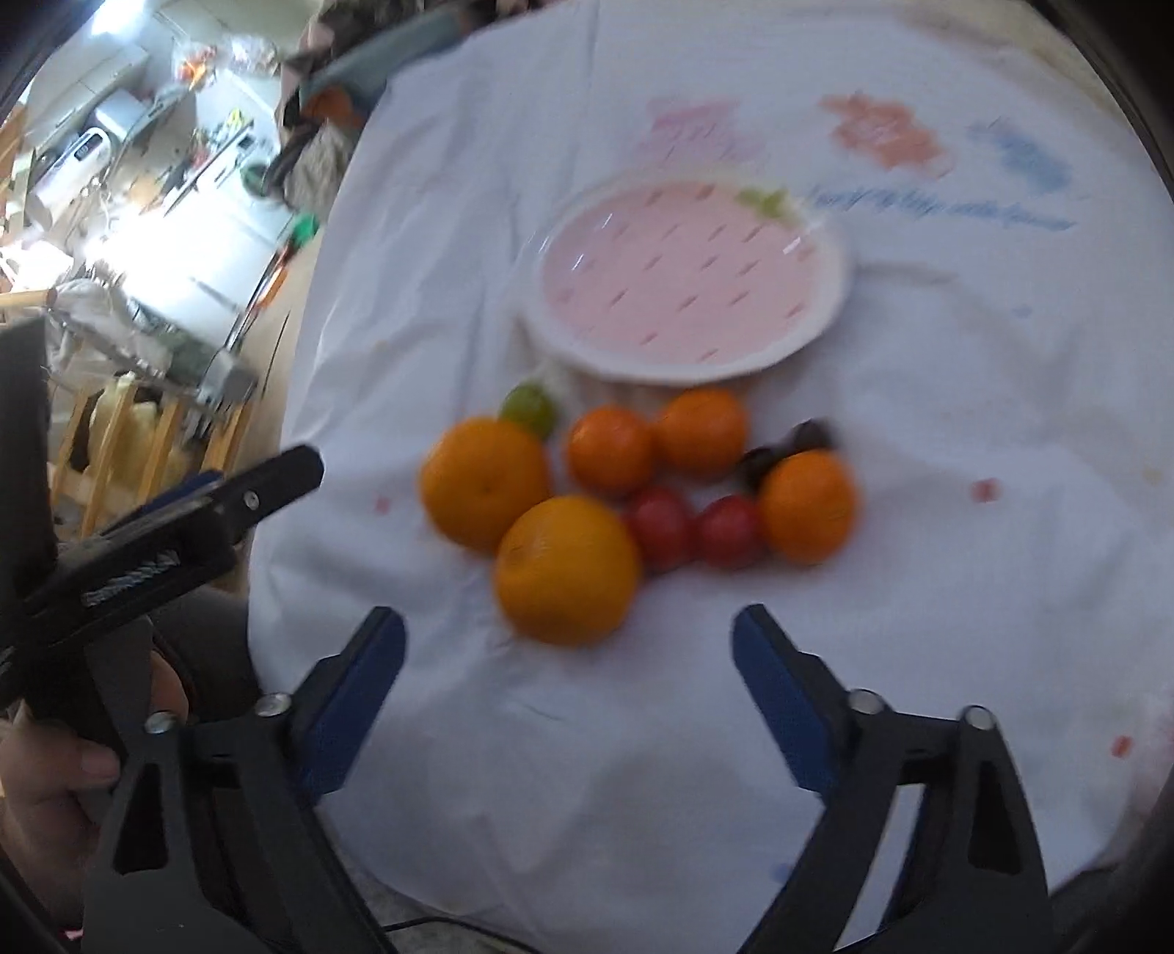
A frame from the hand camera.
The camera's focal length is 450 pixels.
For this image, determine the depth of the white sheet at 609,800.
Answer: 152 mm
Is the orange at 569,561's width under 77 mm?
Answer: yes
